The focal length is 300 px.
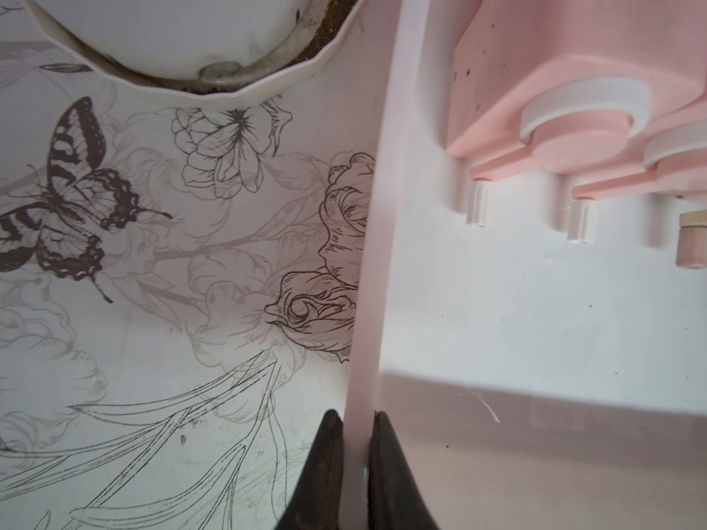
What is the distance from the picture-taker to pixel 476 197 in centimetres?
14.4

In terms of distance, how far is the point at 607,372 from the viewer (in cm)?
15.8

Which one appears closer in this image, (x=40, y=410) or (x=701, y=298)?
(x=40, y=410)

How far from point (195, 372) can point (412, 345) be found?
0.105 metres

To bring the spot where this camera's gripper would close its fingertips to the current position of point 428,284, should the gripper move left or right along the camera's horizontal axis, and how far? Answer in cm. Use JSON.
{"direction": "right", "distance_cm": 3.6}

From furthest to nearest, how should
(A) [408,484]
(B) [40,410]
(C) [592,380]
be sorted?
1. (C) [592,380]
2. (B) [40,410]
3. (A) [408,484]

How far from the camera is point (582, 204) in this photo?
5.55 inches

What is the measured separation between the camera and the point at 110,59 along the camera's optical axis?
12.8 cm

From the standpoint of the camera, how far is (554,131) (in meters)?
0.089

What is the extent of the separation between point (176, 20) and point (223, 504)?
0.629 ft

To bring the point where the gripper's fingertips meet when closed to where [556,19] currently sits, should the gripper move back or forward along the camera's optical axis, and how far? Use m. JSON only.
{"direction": "back", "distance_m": 0.021}

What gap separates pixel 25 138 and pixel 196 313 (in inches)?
4.15

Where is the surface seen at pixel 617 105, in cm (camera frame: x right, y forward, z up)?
(7.4, 8.2, 4.2)

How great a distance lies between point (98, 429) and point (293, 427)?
88 millimetres

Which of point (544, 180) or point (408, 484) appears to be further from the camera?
point (544, 180)

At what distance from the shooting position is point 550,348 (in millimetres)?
154

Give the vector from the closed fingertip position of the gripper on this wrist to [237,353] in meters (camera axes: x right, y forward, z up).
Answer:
(-0.057, 0.049, 0.009)

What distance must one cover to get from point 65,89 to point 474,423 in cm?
24.7

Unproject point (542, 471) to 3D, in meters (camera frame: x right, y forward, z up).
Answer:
(0.099, 0.155, -0.100)

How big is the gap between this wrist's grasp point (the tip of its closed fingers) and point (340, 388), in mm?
55

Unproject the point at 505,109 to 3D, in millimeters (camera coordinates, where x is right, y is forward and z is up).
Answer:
(49, 95, 47)

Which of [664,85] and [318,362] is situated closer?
[664,85]

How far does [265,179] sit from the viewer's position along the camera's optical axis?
0.481 ft

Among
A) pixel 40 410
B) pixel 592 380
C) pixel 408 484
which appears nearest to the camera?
pixel 408 484

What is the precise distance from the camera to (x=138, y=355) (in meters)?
0.140

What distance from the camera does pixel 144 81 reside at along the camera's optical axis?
136 millimetres

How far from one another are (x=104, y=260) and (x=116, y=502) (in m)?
0.104
